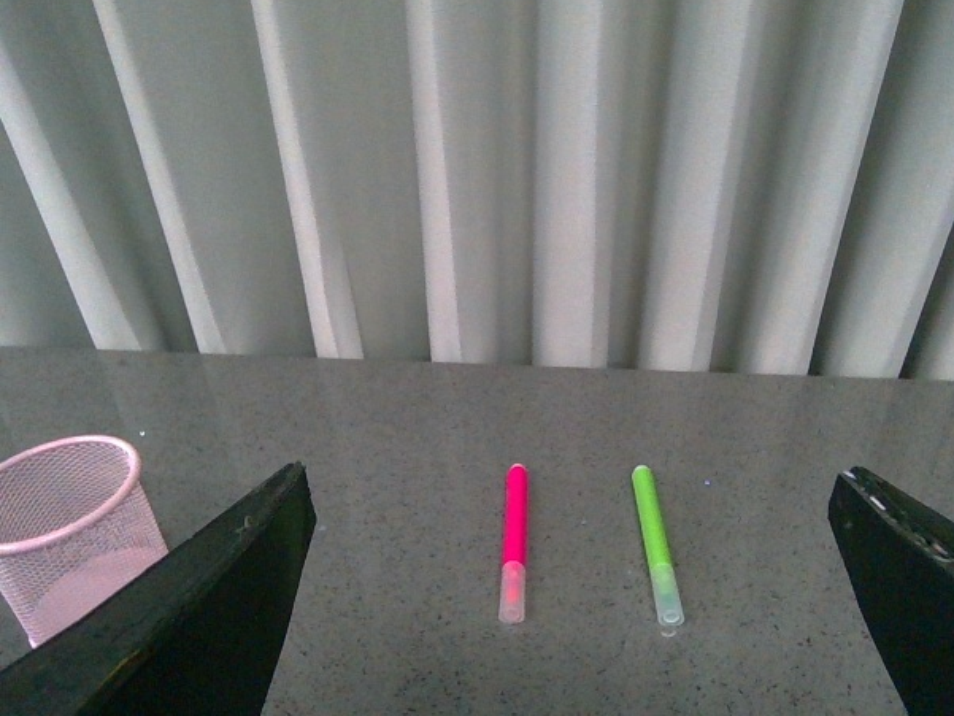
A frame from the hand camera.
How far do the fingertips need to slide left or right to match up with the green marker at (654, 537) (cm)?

right 9.0 centimeters

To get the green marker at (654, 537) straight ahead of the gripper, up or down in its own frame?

down

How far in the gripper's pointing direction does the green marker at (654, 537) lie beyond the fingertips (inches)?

approximately 9.0 inches

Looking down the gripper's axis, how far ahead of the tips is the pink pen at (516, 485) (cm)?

approximately 28.1 centimeters

